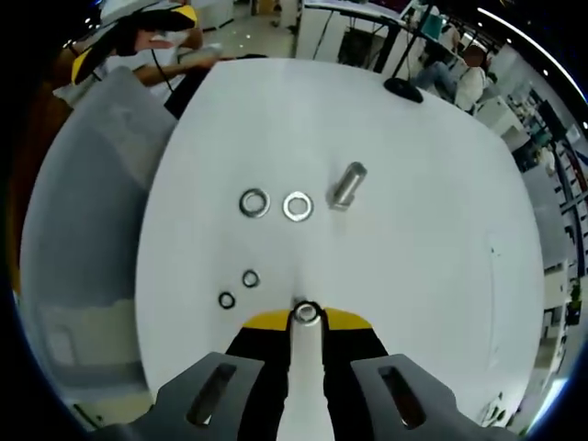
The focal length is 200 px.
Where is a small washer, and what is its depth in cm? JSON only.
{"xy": [297, 195], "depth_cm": 22.6}
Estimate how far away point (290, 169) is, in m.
0.238
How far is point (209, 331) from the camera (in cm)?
16.7
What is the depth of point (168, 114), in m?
0.237
